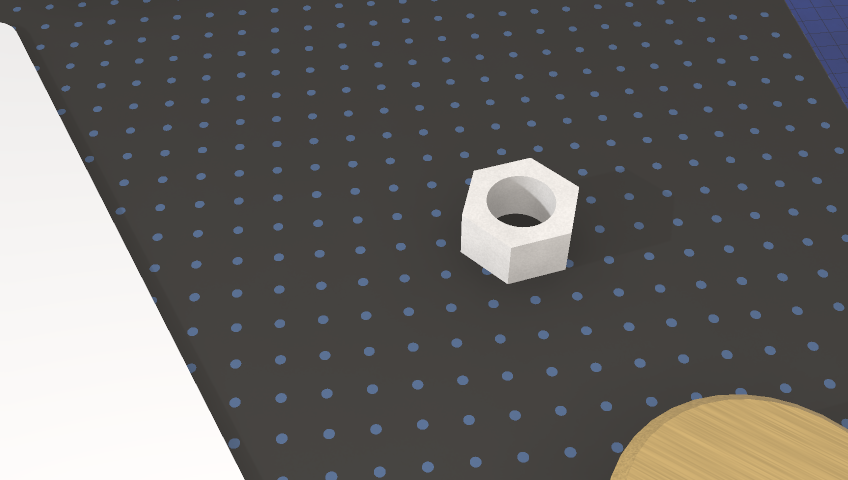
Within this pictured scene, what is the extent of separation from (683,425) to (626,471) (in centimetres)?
2.2

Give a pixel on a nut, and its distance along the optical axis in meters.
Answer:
[525, 198], 0.362 meters

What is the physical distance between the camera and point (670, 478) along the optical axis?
10.24 inches

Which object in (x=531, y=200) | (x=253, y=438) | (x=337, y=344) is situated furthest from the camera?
(x=531, y=200)

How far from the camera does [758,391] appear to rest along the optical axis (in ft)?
1.04

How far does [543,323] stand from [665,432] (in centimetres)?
7.6

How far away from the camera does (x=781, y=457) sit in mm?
264

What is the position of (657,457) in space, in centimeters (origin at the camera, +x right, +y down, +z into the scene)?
(6.3, 5.9, 26.4)

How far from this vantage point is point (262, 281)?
349mm

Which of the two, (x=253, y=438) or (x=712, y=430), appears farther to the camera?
(x=253, y=438)

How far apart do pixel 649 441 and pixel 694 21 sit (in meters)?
0.24

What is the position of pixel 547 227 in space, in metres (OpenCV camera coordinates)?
(0.043, -0.004, 0.337)

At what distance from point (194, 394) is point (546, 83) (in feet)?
0.66

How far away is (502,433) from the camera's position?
30.8cm

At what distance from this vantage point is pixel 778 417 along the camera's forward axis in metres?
0.27

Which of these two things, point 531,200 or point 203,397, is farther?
point 531,200

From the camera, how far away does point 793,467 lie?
0.26 metres

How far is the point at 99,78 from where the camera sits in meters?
0.42
